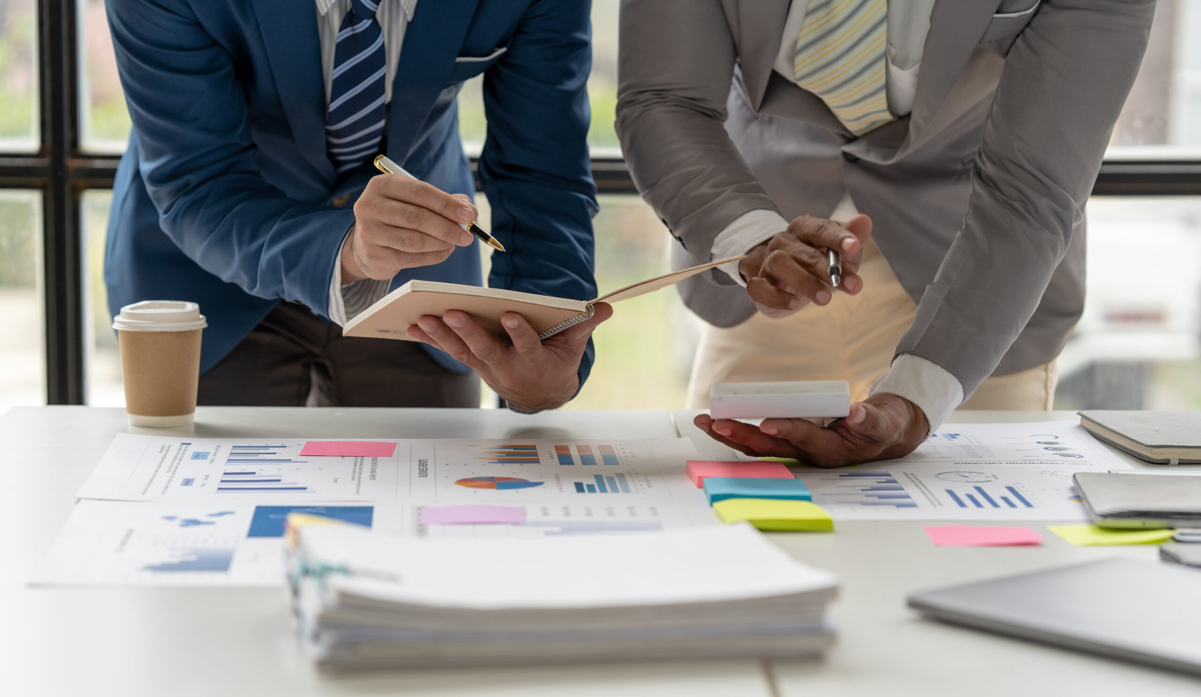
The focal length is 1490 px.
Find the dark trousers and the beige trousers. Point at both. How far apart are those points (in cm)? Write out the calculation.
Dark trousers: at (328, 368), depth ≈ 164.8 cm
Beige trousers: at (843, 348), depth ≈ 163.2 cm
Difference in the image plane ≈ 56.7 cm
Depth difference = 164.8 − 163.2 = 1.6 cm
Straight-line distance = √(difference in the image plane² + depth difference²) = √(56.7² + 1.6²) = 56.7 cm
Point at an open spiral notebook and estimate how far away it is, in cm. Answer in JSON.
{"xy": [494, 307], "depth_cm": 121.7}
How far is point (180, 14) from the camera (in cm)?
134.8
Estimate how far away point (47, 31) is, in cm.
217.2
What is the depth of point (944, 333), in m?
1.313
